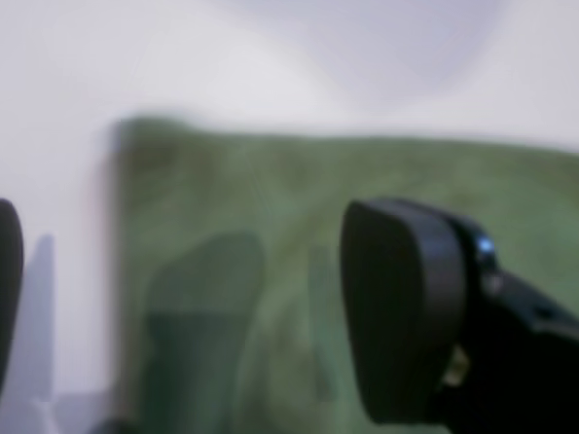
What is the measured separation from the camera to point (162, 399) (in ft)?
0.46

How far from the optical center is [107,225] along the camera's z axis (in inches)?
5.53

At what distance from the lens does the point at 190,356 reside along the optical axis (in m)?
0.14

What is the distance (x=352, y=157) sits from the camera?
0.547 ft

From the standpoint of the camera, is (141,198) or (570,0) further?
(570,0)

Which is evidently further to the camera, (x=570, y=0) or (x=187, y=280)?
(x=570, y=0)

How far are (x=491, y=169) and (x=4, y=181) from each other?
0.15m

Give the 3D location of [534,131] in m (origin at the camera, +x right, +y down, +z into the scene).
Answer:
(0.077, -0.027, 0.191)

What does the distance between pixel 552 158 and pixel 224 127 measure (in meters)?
0.11

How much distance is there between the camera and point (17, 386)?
129mm

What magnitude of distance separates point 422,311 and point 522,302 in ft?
0.04

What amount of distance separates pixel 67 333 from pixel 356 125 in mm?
105

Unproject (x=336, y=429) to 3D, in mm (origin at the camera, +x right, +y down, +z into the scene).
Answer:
(13, 63, 156)

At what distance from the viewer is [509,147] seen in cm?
18.6

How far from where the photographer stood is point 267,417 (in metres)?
0.15

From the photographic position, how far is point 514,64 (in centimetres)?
19.0

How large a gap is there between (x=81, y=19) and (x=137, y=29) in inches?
0.61

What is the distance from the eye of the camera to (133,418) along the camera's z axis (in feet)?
0.46

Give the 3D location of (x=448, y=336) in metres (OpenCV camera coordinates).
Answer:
(0.022, 0.017, 0.078)
